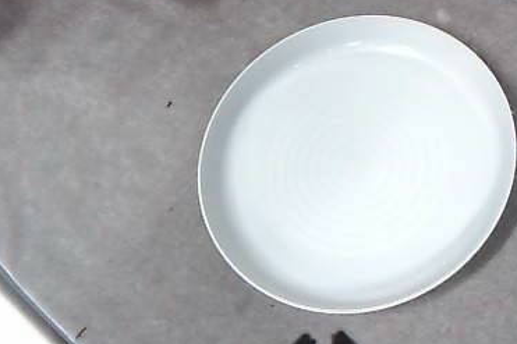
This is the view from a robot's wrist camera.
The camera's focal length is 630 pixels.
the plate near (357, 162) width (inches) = 7.2
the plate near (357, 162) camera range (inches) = 14.7
